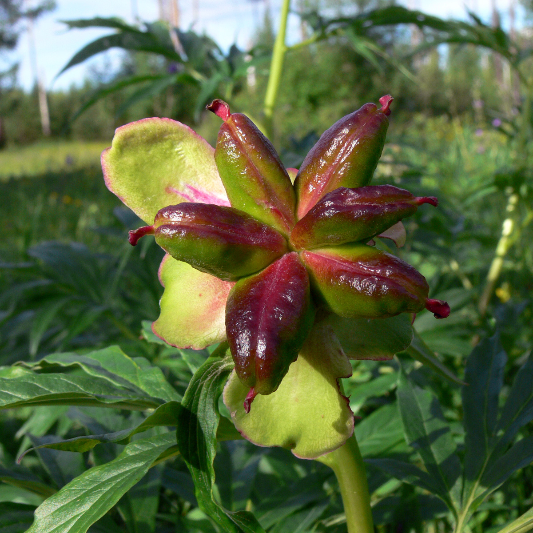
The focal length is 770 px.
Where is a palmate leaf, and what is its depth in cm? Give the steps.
Pixel: (423, 23)
Edges: (314, 16), (519, 47)
Size in pixels = sqrt((519 - 314)**2 + (47 - 16)**2) = 207 px
Real size ~ 9.3 cm
Depth = focal length * real size / size in pixels = 770 * 9.3 / 207 = 34.6 cm
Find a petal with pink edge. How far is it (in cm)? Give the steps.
Pixel: (299, 402)
Edges: (251, 442), (348, 360)
Size in pixels = sqrt((348 - 251)**2 + (442 - 360)**2) = 127 px
Real size ~ 2.5 cm
Depth = focal length * real size / size in pixels = 770 * 2.5 / 127 = 15.2 cm
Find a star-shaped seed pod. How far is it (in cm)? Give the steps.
Pixel: (272, 258)
Edges: (166, 120), (352, 426)
Size in pixels = sqrt((352 - 166)**2 + (426 - 120)**2) = 358 px
Real size ~ 7.0 cm
Depth = focal length * real size / size in pixels = 770 * 7.0 / 358 = 15.1 cm
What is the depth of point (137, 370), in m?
0.187
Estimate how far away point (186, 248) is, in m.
0.145
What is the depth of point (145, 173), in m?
0.160
